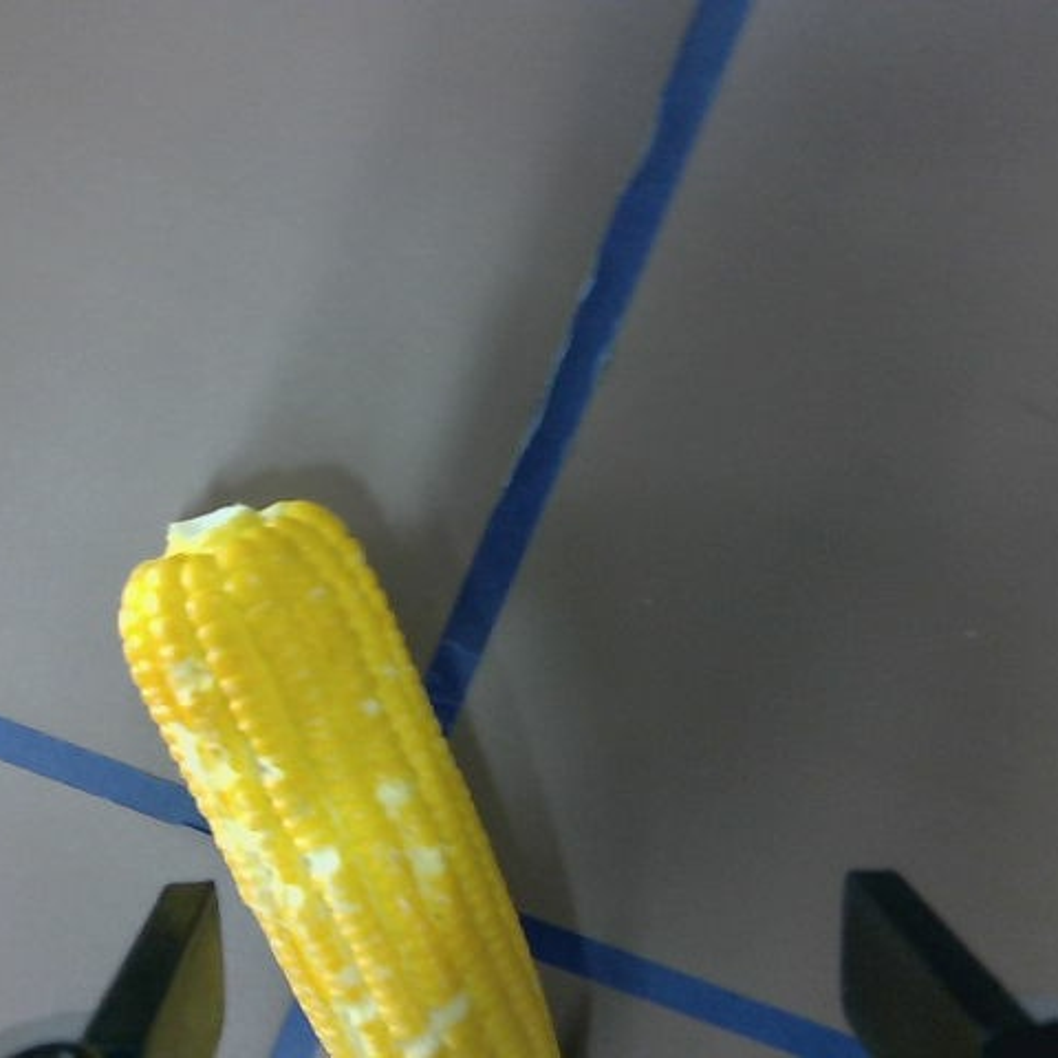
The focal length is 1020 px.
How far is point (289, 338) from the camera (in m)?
0.215
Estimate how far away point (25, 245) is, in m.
0.211
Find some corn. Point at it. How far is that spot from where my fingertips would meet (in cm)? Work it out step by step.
Where the fingertips would meet: at (523, 899), depth: about 16.0 cm
Corn: at (274, 673), depth: about 17.6 cm
Forward = object depth - fingertip depth = 17.6 - 16.0 = 1.6 cm
Right of the fingertips: about -4.2 cm
Down from the fingertips: about -3.3 cm
Total distance = sqrt(forward^2 + right^2 + down^2) = sqrt(1.6^2 + (-4.2)^2 + (-3.3)^2) = 5.6 cm
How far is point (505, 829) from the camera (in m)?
0.235
